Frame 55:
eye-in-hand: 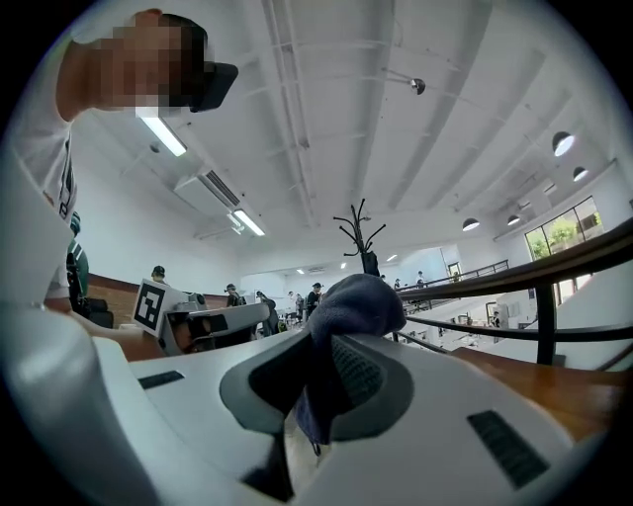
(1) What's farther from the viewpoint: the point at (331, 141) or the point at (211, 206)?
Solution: point at (211, 206)
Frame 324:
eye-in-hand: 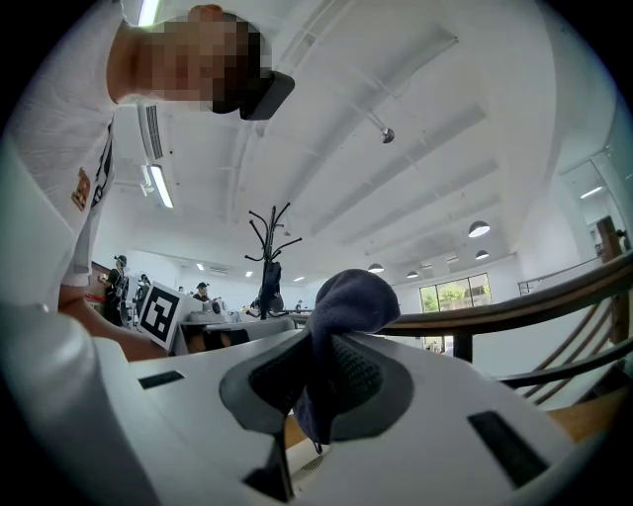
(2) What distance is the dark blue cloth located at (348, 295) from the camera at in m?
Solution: 0.10
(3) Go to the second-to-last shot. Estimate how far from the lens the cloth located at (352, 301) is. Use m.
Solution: 0.10
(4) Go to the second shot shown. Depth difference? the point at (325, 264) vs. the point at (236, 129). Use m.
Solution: 3.67
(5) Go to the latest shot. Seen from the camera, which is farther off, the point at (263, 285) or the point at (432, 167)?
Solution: point at (432, 167)
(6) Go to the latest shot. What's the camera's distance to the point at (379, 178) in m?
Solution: 3.44
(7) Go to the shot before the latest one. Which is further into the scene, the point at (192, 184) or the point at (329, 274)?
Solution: point at (329, 274)
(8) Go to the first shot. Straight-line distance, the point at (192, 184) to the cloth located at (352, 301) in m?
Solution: 4.15
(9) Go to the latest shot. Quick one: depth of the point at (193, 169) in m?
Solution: 2.73
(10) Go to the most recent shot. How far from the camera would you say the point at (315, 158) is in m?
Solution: 3.06
